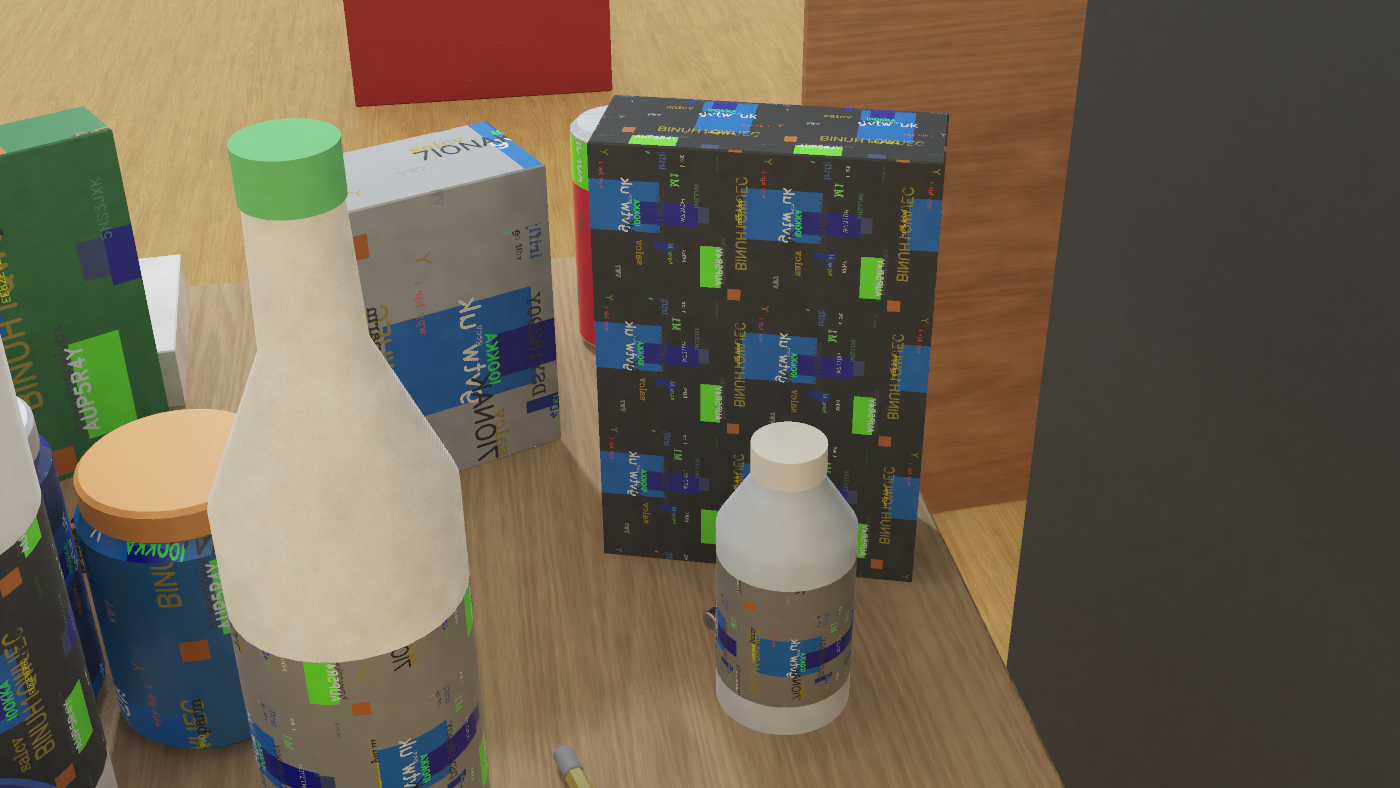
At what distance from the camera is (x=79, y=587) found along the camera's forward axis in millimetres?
670

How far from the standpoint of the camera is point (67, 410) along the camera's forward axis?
821 mm

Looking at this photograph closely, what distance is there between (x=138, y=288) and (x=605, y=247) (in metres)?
0.268

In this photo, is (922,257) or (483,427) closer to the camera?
(922,257)

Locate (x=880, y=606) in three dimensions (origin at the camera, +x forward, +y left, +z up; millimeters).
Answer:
(747, -82, -97)

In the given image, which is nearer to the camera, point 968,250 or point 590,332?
point 590,332

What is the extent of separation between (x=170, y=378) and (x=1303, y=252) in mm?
588

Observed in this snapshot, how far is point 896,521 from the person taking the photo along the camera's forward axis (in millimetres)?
745

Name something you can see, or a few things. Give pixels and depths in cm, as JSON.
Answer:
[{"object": "bottle", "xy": [337, 510], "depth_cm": 46.8}, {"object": "box", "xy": [761, 309], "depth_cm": 69.9}]

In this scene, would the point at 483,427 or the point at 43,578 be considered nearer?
the point at 43,578

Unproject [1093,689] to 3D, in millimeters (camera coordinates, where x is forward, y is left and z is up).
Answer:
(1125, -270, -203)

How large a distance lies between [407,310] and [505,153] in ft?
0.297

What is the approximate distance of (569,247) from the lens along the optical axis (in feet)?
10.180

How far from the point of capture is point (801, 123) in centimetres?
68.8

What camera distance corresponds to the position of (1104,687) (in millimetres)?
1104

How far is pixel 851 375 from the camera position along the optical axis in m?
0.709

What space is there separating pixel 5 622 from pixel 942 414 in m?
1.827

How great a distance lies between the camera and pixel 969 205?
2110mm
